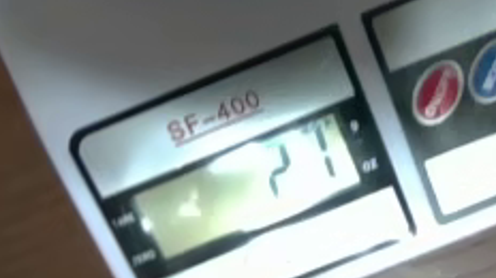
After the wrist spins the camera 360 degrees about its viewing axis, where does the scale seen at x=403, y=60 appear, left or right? right
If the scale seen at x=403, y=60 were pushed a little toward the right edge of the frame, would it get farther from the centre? yes
